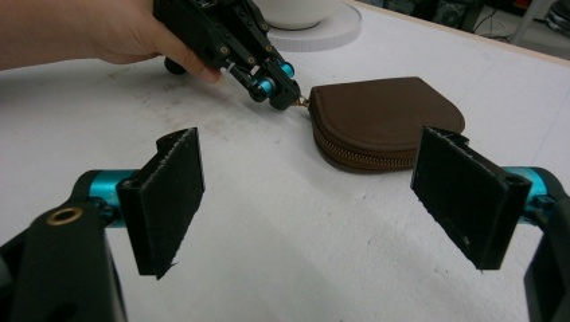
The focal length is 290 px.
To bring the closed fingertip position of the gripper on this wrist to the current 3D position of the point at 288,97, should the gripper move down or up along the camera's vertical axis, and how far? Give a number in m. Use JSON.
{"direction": "up", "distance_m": 0.059}

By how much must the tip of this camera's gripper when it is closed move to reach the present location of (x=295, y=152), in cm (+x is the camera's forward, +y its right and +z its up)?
(11.1, -0.1, 1.3)

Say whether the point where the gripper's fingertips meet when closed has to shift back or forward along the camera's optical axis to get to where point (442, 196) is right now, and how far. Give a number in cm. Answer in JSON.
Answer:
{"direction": "back", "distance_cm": 1.8}

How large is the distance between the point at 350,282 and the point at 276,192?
0.072 meters

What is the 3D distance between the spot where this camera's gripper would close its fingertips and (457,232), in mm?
52

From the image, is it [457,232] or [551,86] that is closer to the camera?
[457,232]

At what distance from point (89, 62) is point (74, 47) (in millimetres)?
108

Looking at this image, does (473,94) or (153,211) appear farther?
(473,94)

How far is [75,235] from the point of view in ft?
0.197

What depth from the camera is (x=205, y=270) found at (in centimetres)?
15.8

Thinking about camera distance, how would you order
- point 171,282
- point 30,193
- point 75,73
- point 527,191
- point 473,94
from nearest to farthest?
point 527,191
point 171,282
point 30,193
point 473,94
point 75,73

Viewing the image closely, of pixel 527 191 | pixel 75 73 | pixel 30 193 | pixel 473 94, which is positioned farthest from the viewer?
pixel 75 73

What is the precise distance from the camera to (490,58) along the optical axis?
327 millimetres

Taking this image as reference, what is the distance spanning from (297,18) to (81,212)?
324 millimetres

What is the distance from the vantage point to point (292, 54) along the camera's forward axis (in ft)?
1.115

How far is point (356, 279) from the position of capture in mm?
154

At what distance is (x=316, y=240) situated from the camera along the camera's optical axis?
0.170m

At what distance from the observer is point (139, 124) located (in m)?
0.248

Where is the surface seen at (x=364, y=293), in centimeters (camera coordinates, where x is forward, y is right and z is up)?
(14.9, 4.1, -6.8)

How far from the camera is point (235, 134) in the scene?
0.781 feet

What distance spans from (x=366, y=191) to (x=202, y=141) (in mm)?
130

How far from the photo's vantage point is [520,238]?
0.556 feet

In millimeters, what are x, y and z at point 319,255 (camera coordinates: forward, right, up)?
(164, 19, -53)

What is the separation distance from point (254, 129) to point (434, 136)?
164 millimetres

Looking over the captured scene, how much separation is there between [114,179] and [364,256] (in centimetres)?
13.3

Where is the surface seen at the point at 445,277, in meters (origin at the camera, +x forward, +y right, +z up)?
(0.154, 0.085, -0.062)

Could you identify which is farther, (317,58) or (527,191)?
(317,58)
